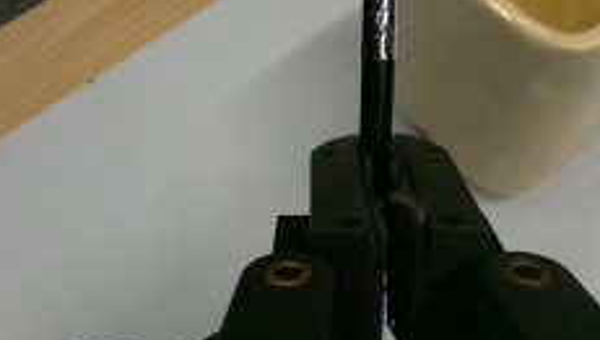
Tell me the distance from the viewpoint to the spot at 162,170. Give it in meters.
Roughly 0.278 meters.
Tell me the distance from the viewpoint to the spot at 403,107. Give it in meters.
Roughly 0.257 meters.
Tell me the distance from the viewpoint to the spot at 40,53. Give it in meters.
Roughly 0.349 meters.
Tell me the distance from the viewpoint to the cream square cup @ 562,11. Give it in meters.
Roughly 0.241 meters.
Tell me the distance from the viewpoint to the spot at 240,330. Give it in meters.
Roughly 0.063 meters.
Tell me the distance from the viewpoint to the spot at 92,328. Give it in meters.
Roughly 0.249 meters.
